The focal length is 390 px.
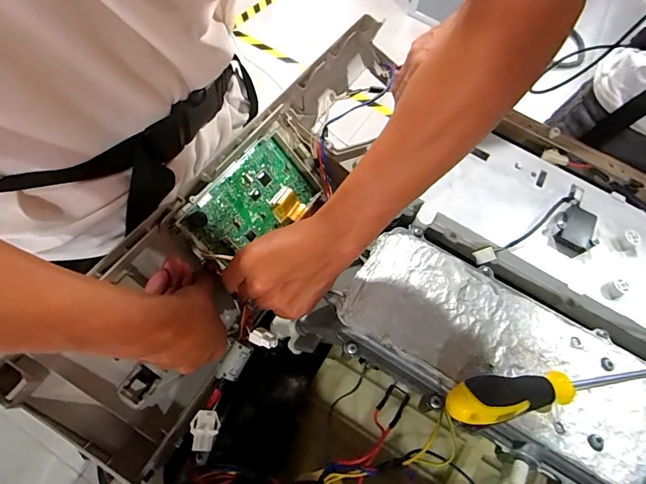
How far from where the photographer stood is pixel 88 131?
0.789 ft

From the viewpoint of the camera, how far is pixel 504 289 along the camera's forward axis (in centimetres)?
37.9

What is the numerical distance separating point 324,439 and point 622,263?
0.359 m

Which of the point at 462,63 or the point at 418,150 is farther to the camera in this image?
the point at 418,150

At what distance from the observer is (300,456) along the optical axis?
37.2cm

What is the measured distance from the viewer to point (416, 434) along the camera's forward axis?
1.264ft

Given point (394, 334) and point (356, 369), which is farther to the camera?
point (356, 369)

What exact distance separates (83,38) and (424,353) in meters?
0.312

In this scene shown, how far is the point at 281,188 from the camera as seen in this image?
459 mm

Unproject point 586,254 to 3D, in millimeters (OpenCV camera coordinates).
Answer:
(273, 13, 417)

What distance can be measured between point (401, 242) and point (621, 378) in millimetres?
217

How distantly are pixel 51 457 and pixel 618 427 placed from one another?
3.618ft

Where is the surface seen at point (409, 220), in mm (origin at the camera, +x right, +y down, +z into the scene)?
(94, -24, 436)

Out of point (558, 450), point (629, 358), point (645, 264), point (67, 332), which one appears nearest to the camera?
point (67, 332)

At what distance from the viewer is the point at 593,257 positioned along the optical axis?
0.427 metres

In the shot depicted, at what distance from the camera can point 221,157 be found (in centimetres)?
40.3

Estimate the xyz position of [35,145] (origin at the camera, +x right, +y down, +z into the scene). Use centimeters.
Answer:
(-17.2, -5.8, 22.9)

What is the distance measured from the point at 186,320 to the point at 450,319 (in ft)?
0.730

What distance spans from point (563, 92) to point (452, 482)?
0.683 meters

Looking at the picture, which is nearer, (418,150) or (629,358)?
(418,150)

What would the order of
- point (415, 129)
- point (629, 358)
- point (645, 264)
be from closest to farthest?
point (415, 129), point (629, 358), point (645, 264)

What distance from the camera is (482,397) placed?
28.8cm

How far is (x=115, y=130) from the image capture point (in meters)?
0.256
